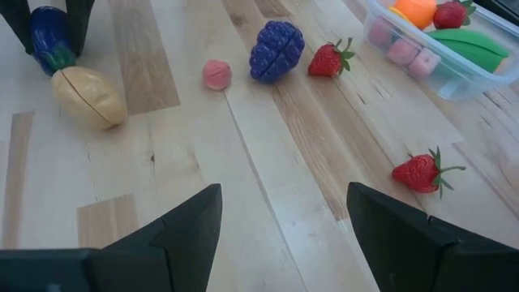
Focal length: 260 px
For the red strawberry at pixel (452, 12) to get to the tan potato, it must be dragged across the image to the left.
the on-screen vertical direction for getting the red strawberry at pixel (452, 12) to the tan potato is down
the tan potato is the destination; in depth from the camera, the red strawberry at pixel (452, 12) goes closer
